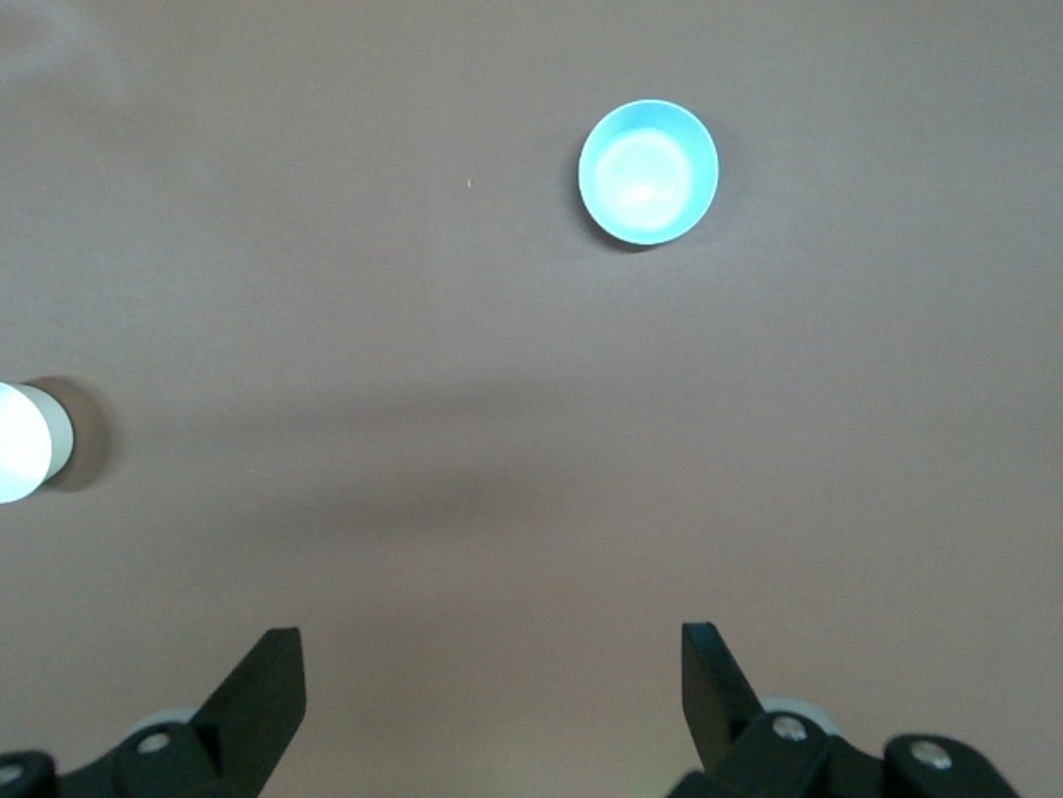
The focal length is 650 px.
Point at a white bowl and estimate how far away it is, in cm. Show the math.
Location: (19, 439)
Opposite edges: (37, 388), (37, 489)
Apparent size = 489 - 388 = 101 px
Actual size ≈ 9.6 cm
Distance from the camera = focal length × actual size / apparent size = 650 × 9.6 / 101 = 61.8 cm
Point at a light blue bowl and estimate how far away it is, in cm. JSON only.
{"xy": [646, 170], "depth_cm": 58.6}
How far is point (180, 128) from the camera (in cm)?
59.6
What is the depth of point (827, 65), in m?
0.567
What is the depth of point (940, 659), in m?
0.647
